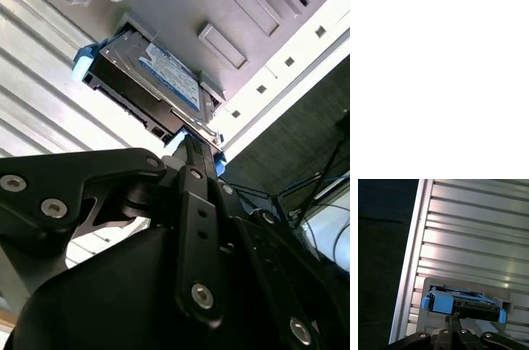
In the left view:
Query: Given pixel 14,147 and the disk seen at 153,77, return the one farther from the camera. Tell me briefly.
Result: My answer is pixel 14,147.
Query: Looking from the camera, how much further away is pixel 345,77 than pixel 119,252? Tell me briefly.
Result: Just about 39.6 inches.
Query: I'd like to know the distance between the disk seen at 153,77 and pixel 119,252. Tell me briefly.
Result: My estimate is 6.0 inches.
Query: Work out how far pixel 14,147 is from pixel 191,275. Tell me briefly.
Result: 14.9 inches or so.
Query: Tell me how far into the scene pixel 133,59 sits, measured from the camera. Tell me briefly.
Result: That's 7.7 inches.
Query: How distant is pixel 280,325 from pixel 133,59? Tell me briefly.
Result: 7.1 inches
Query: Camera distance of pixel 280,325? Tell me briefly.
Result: Around 2.5 inches.
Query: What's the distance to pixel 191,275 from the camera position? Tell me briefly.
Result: It's roughly 2.7 inches from the lens.
